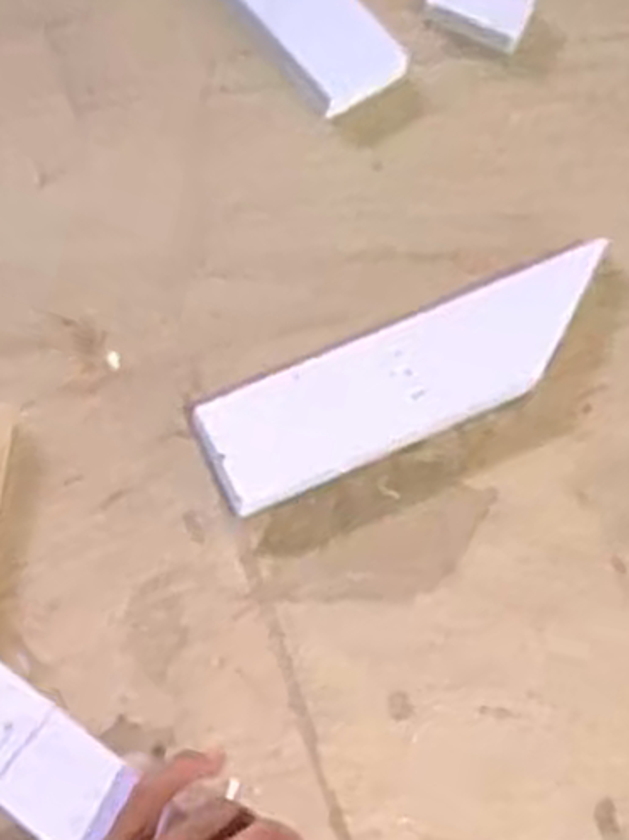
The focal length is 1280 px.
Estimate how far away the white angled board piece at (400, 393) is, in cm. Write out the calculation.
Edges: (194, 430), (604, 255)
True span ≈ 24.3 cm
Span in the image = √((604 − 194)² + (430 − 255)²) = 446 px
Depth = focal length × true span ÷ span in the image = 1280 × 24.3 ÷ 446 = 69.7 cm
